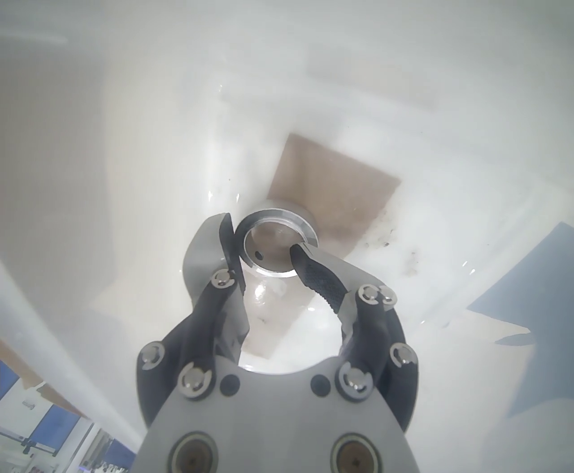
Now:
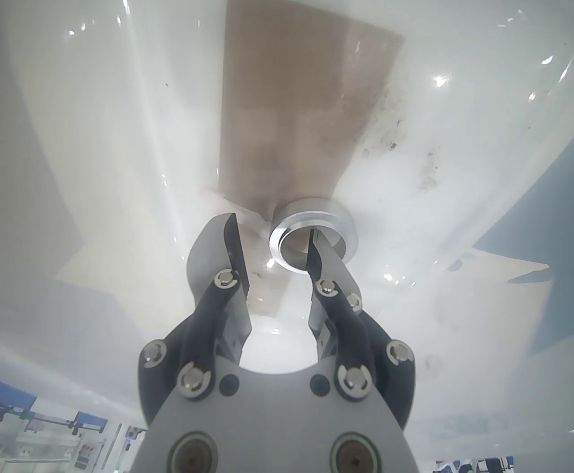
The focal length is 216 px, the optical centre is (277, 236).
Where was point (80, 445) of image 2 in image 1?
[30, 466]
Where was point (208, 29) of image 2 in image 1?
[266, 155]
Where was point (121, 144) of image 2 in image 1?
[176, 210]
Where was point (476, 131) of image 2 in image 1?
[449, 241]
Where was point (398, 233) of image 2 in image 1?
hidden
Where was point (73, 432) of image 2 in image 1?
[24, 451]
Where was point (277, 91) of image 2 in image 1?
[307, 199]
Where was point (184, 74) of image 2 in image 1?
[241, 178]
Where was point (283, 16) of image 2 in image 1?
[320, 158]
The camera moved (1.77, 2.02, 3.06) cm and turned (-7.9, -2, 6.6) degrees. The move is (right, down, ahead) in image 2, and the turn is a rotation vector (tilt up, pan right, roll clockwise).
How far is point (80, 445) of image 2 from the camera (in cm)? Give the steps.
Match in image 1: (30, 466)
Lens distortion: too large to triangulate
Depth: about 320.5 cm
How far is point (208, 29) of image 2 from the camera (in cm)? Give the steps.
Match in image 1: (266, 155)
Lens distortion: too large to triangulate
Depth: about 7.4 cm
